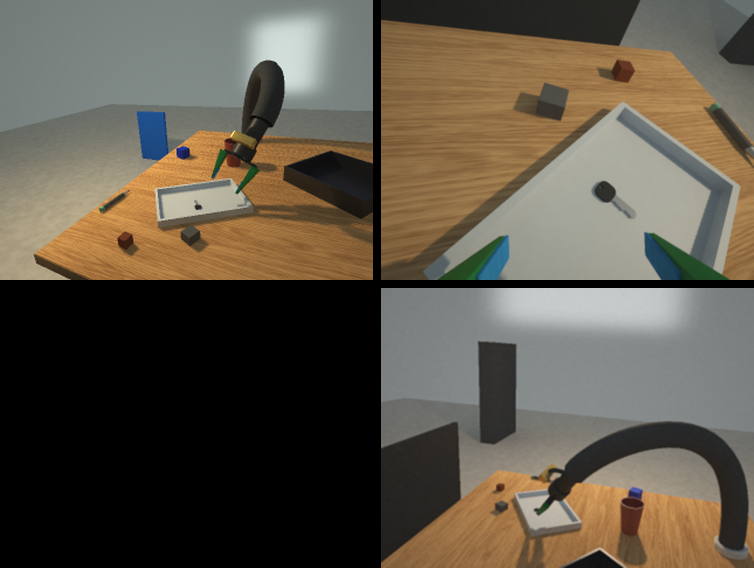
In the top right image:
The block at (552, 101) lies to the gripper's left.
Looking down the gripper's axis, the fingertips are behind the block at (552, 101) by 11.4 centimetres.
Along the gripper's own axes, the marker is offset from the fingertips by 23.8 centimetres to the right, 7.6 centimetres up and 20.3 centimetres forward.
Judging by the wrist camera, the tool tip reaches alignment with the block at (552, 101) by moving up.
